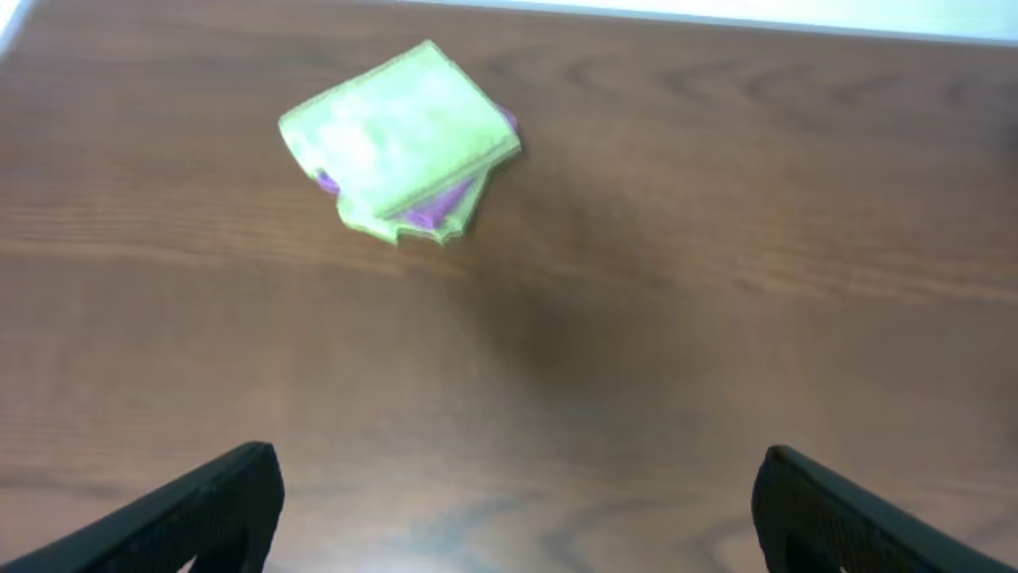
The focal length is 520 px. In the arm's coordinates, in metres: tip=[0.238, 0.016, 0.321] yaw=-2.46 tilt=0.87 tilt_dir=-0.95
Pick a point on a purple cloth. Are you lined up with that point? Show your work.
Purple cloth: pixel (425, 215)
Where the gripper would land if lowered vertically: (482, 500)
Offset right in the picture ~ -0.055 m
Offset up in the picture ~ 0.217 m
Picture right, in the arm's axes = (cos(yaw), sin(yaw)) = (cos(-2.46), sin(-2.46)) = (-0.777, -0.630)
Picture up, in the arm's axes = (-sin(yaw), cos(yaw)) = (0.630, -0.777)
Move = offset right * picture right + offset up * picture up = -0.055 * (-0.777, -0.630) + 0.217 * (0.630, -0.777) = (0.179, -0.134) m
Goal = tip + move = (0.238, 0.016) + (0.179, -0.134) = (0.417, -0.118) m
Distance to move = sqrt(0.179**2 + (-0.134)**2) = 0.224 m
Lined up (within 0.02 m)? 0.224 >= 0.02, so no
